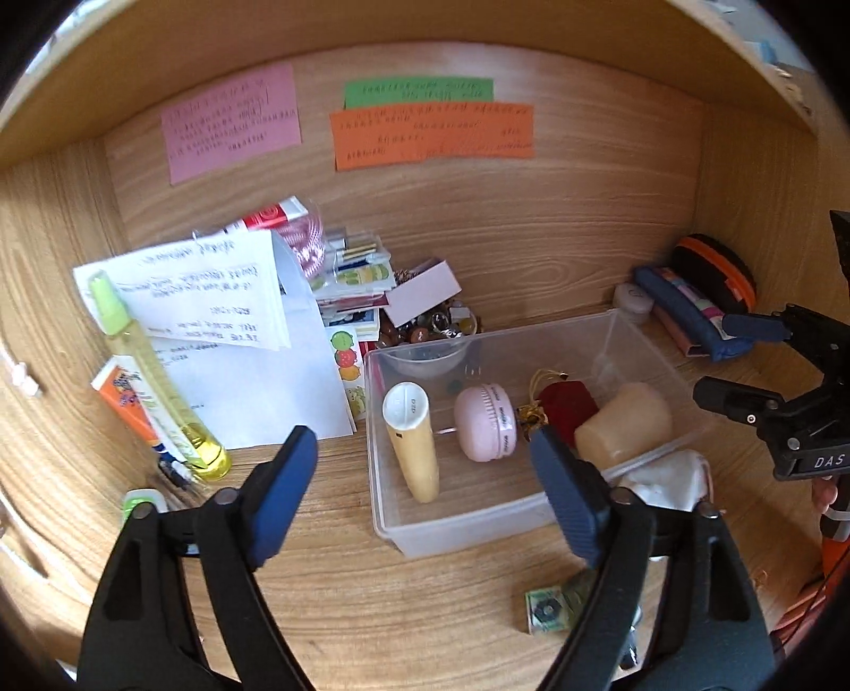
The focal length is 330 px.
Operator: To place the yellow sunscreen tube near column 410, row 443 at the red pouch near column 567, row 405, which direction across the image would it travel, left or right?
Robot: right
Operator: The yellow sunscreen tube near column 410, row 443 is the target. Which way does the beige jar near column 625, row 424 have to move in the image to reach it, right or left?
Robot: left
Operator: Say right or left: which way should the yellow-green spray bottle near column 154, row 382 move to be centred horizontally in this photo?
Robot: right
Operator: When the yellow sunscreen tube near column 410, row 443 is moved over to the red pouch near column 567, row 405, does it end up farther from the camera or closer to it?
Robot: farther
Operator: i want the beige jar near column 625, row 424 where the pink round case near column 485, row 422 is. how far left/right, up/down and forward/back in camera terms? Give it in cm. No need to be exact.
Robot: 11 left, 0 up, 2 forward
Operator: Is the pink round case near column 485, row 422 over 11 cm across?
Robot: No
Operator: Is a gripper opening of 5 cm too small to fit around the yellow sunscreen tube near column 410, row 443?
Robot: No
